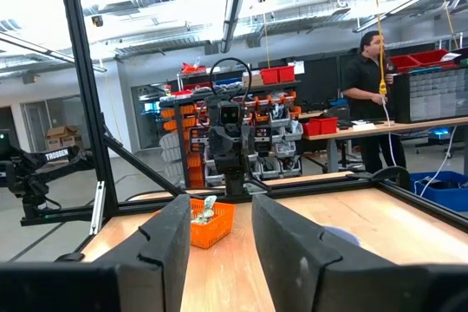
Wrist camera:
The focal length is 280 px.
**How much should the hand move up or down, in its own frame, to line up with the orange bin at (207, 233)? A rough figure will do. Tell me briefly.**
Go 26 cm down.

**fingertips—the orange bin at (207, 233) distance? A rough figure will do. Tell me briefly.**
Distance is 44 cm.

